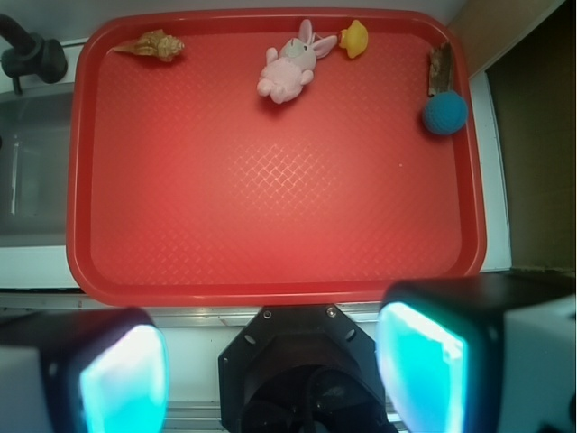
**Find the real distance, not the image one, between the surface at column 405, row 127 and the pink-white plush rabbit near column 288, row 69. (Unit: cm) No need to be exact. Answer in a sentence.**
The straight-line distance between the surface at column 405, row 127 and the pink-white plush rabbit near column 288, row 69 is 14 centimetres.

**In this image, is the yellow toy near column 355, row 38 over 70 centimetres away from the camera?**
no

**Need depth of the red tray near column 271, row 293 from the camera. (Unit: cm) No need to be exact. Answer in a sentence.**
From where the picture was taken, the red tray near column 271, row 293 is about 28 centimetres away.

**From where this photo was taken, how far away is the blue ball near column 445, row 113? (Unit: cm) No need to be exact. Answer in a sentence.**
The blue ball near column 445, row 113 is at a depth of 29 centimetres.

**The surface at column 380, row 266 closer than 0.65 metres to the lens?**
yes

